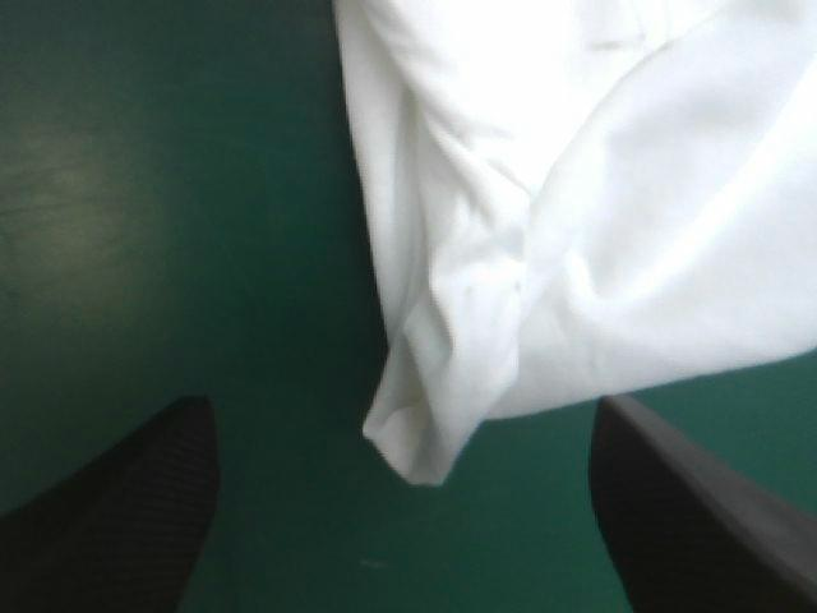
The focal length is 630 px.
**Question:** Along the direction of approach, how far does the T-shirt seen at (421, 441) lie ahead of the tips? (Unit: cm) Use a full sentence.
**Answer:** Along where the gripper points, the separation between its tips and the T-shirt seen at (421, 441) is 1.5 centimetres.

